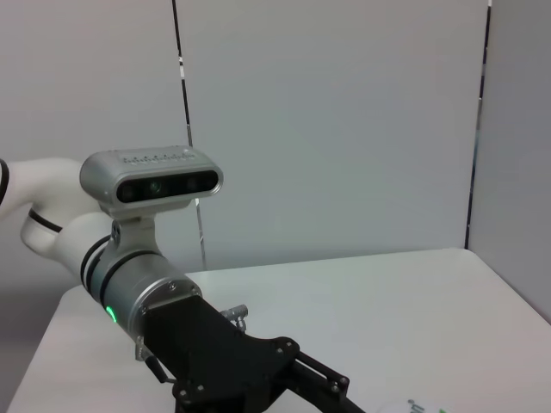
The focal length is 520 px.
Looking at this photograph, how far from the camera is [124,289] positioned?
0.348 m

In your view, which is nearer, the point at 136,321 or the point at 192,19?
the point at 136,321

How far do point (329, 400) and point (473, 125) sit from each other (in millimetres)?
546

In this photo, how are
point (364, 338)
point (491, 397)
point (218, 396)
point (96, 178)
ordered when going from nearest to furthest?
point (218, 396), point (96, 178), point (491, 397), point (364, 338)

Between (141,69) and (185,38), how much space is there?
0.069 m

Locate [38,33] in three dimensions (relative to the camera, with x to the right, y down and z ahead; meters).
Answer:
(-0.295, -0.211, 0.639)

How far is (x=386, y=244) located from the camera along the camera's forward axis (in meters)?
0.802

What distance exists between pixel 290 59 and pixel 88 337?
1.408ft

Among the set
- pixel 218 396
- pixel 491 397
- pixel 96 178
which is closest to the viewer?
pixel 218 396

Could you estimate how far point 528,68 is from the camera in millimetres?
621

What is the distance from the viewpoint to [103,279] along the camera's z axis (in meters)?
0.360

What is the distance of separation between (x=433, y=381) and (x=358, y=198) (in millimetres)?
306

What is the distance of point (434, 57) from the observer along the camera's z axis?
70.3 cm

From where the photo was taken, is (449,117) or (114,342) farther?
(449,117)

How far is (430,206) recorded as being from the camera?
784mm

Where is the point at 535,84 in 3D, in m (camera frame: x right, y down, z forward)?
(0.294, -0.143, 0.610)

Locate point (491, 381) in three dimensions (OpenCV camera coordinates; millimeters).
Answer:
(211, 175, 530)

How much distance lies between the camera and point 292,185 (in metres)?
0.754

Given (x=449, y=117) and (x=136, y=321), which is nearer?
(x=136, y=321)

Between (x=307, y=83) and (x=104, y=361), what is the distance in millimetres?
426

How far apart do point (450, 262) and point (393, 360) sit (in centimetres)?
24.5

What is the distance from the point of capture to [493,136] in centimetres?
70.6

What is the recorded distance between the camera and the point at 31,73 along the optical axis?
0.656 m
